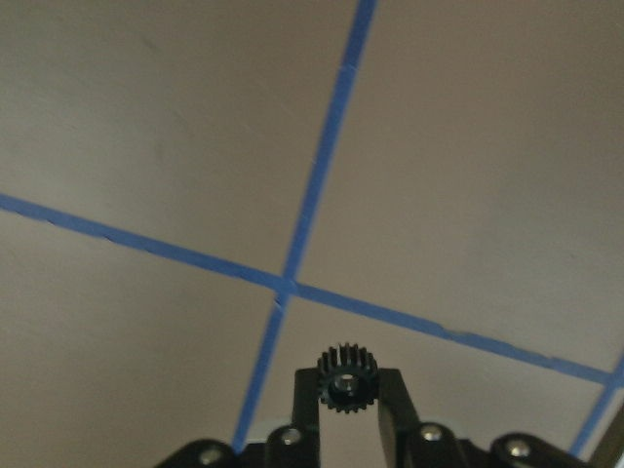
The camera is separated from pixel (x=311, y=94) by 0.26 m.
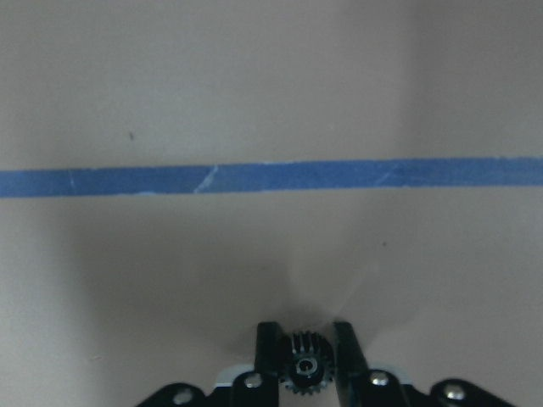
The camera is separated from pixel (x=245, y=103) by 0.13 m.
